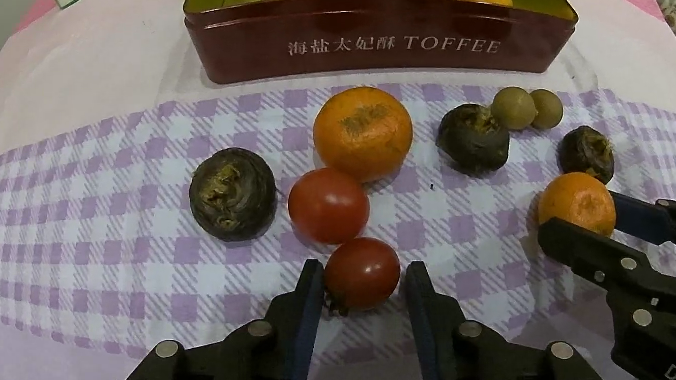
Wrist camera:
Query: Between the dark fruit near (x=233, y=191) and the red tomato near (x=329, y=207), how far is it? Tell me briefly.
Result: I get 3.8cm.
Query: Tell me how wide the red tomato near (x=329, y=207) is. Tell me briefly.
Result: Approximately 3.1cm.
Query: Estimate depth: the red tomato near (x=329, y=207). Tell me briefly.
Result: I'd say 11.1cm.
